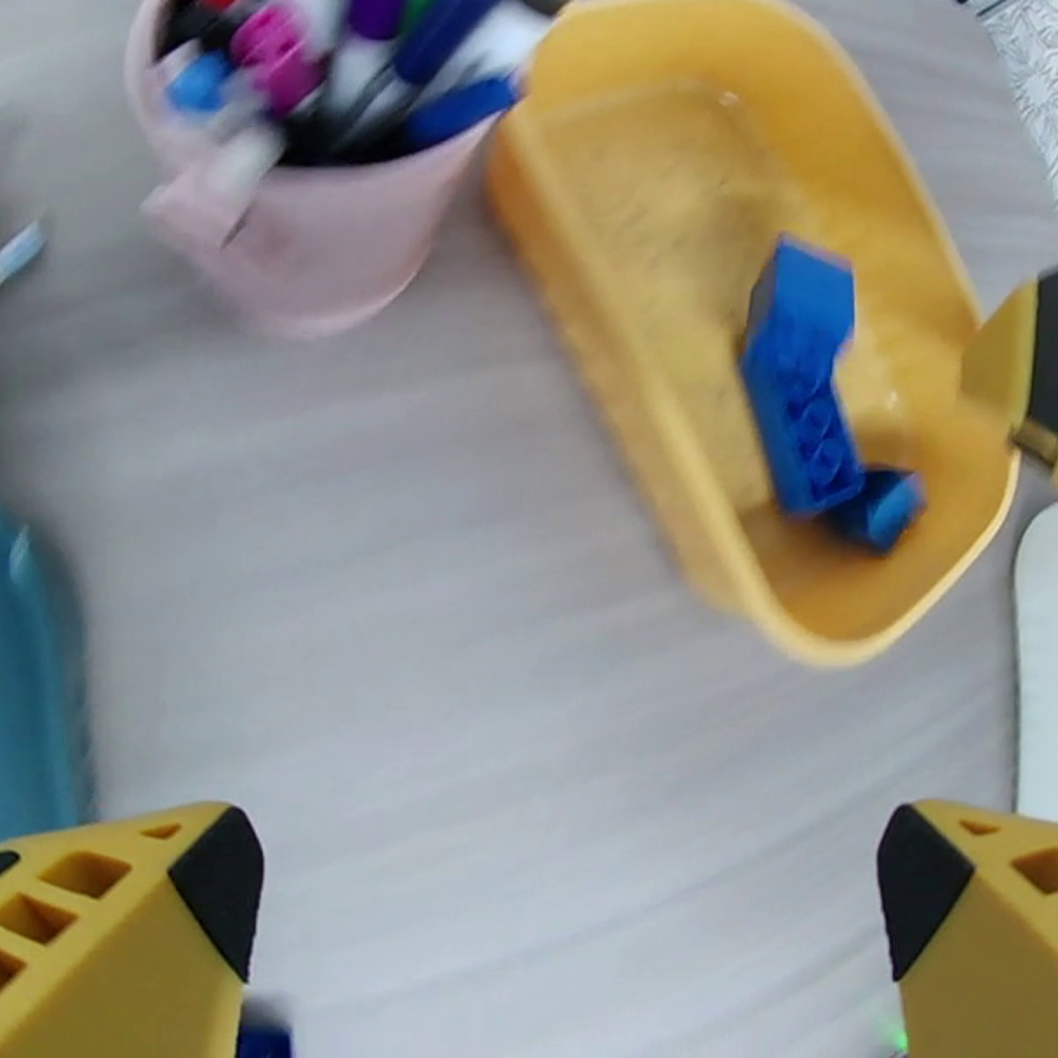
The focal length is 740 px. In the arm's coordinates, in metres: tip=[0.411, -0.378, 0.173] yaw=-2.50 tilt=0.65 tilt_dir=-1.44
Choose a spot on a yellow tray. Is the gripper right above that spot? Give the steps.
Yellow tray: pixel (681, 134)
Going straight down, the gripper lands at: (385, 694)
Error right in the picture ≈ 0.114 m
Error up in the picture ≈ 0.227 m
Picture right, in the arm's axes = (cos(yaw), sin(yaw)) = (cos(-2.50), sin(-2.50)) = (-0.801, -0.598)
Picture up, in the arm's axes = (-sin(yaw), cos(yaw)) = (0.598, -0.801)
Move = error right × picture right + error up × picture up = 0.114 × (-0.801, -0.598) + 0.227 × (0.598, -0.801) = (0.044, -0.250) m
Target = tip + move = (0.411, -0.378) + (0.044, -0.250) = (0.455, -0.628) m
Length of the move = √(0.044² + (-0.250)²) = 0.254 m
Lined up (within 0.02 m)? 0.254 ≥ 0.02, so no
